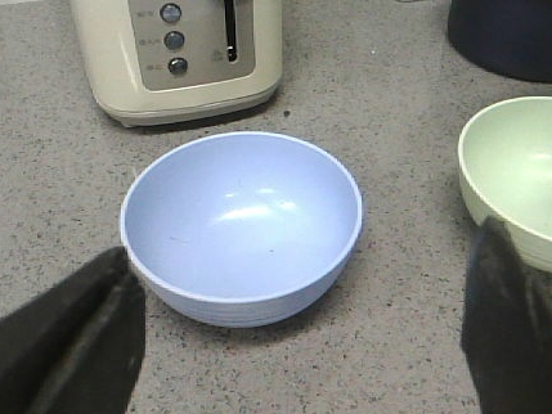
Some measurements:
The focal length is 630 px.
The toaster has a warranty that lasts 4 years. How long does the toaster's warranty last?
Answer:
The toaster's warranty lasts 4 years.
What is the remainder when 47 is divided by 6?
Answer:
The remainder is 5.
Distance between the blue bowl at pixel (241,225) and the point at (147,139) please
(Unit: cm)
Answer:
12.9 centimeters
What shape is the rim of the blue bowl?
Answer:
The rim of the blue bowl is round.
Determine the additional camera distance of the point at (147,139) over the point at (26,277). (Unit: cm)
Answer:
9.3 centimeters
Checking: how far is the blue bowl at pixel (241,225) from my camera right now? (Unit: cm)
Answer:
40.7 centimeters
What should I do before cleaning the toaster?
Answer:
Unplug it and let it cool.
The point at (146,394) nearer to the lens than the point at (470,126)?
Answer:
yes
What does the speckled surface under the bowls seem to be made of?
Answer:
It seems to be made of stone, or something made to look like it.
